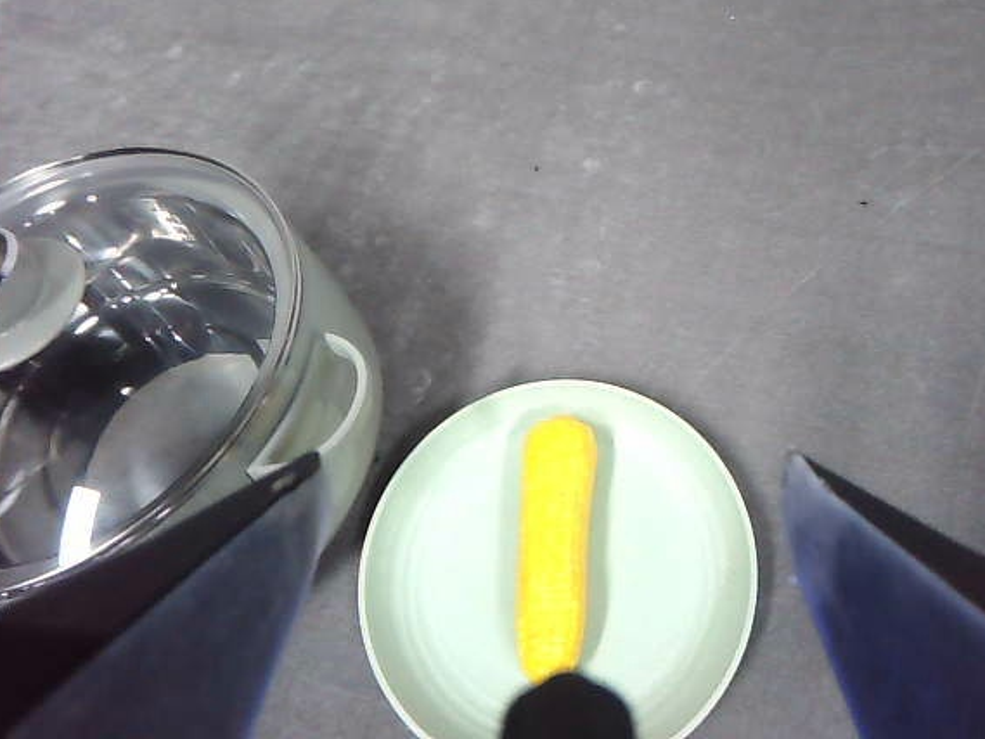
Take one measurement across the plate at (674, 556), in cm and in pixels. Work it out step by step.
True size ≈ 20.0 cm
Edge pixels: (362, 559), (755, 559)
Apparent size = 755 − 362 = 393 px
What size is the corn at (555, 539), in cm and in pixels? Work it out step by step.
True size ≈ 12.5 cm
Edge pixels: (549, 676), (562, 417)
Apparent size = √((562 − 549)² + (676 − 417)²) = 259 px
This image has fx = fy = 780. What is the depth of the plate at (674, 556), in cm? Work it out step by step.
Depth = focal length × true size ÷ apparent size = 780 × 20.0 ÷ 393 = 39.7 cm
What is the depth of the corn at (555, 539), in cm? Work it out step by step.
Depth = focal length × true size ÷ apparent size = 780 × 12.5 ÷ 259 = 37.6 cm
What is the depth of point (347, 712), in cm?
39.3
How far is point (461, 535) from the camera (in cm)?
42.6
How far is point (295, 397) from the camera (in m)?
0.351
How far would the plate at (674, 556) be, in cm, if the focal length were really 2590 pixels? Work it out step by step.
Depth = focal length × true size ÷ apparent size = 2590 × 20.0 ÷ 393 = 131.8 cm
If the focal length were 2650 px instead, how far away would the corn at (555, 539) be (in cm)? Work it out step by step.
Depth = focal length × true size ÷ apparent size = 2650 × 12.5 ÷ 259 = 127.9 cm
